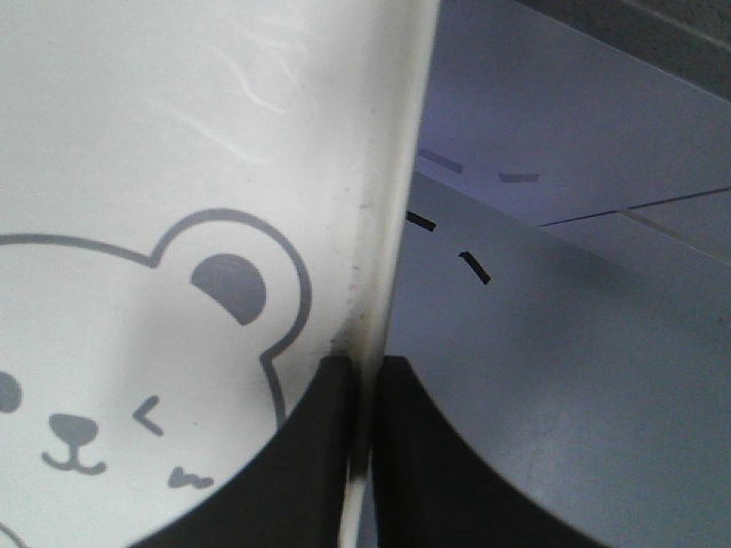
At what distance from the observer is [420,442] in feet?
0.274

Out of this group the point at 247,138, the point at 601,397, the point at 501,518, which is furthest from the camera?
the point at 601,397

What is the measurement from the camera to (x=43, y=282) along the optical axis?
0.133m

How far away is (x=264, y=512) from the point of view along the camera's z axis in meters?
0.065

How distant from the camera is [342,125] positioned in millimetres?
123

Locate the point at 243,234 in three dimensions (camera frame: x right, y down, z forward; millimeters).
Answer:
(-27, -5, 128)

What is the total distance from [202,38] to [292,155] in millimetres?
30

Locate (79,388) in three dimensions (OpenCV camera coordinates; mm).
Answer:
(-69, 32, 139)

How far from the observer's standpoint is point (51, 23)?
120 mm

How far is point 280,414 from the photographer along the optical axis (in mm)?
138

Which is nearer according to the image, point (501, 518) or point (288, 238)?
point (501, 518)

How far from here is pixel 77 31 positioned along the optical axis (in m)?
0.120

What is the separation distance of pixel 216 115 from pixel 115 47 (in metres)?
0.024

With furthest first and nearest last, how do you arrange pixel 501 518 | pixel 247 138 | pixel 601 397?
pixel 601 397, pixel 247 138, pixel 501 518

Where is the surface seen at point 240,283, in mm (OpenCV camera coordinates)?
(-28, 6, 129)

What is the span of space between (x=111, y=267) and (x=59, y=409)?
0.126ft

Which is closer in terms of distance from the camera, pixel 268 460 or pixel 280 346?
pixel 268 460

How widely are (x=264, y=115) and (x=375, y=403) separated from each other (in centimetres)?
6.5

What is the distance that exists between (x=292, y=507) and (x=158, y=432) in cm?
8.4

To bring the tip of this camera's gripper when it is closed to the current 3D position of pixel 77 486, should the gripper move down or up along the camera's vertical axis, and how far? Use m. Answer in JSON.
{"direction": "down", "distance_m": 0.027}

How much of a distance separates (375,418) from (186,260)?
0.057 m

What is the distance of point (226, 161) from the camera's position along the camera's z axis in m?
0.126

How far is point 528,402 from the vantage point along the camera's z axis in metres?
0.934

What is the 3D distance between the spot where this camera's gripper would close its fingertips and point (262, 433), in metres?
0.033

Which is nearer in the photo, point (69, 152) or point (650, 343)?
point (69, 152)

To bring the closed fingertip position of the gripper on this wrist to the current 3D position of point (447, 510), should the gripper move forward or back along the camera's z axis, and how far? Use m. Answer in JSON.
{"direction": "back", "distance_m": 0.054}

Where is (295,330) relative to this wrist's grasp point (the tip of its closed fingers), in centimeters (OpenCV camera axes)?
(-1.6, -1.4, 0.6)
